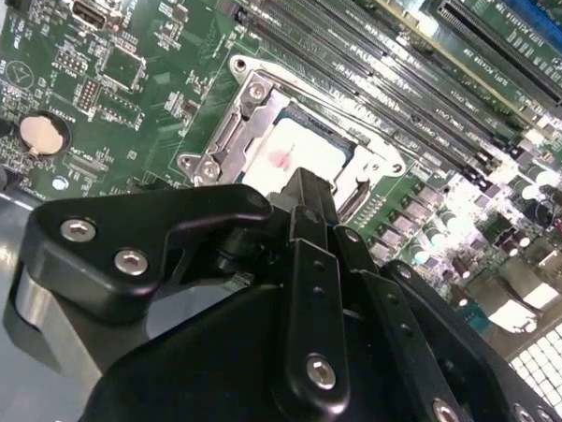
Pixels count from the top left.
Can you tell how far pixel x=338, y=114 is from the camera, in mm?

Roughly 180 millimetres.

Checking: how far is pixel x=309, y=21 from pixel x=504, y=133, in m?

Just about 0.109 metres.

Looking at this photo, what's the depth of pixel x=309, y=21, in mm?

Depth: 160 millimetres.

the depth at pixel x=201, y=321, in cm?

Roughly 7.1 centimetres.

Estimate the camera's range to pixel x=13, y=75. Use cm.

The camera is 17.2 centimetres from pixel x=13, y=75.

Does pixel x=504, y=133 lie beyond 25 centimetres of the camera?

no

